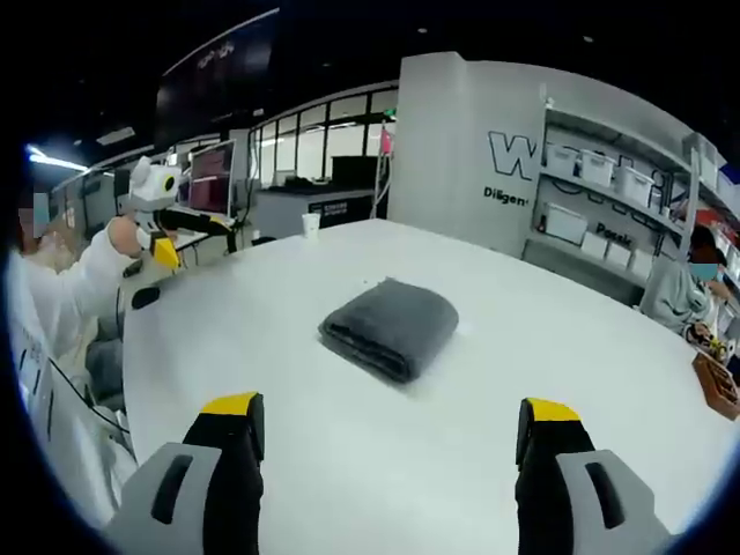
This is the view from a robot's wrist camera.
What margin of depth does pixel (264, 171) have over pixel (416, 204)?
8.9 feet
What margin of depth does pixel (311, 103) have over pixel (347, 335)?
11.0 feet
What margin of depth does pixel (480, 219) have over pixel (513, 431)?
7.3 feet
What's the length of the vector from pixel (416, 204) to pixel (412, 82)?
5.1 feet
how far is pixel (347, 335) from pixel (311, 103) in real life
17.3 feet
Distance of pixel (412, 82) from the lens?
6.8 feet
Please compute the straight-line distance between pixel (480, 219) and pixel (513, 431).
8.4 feet
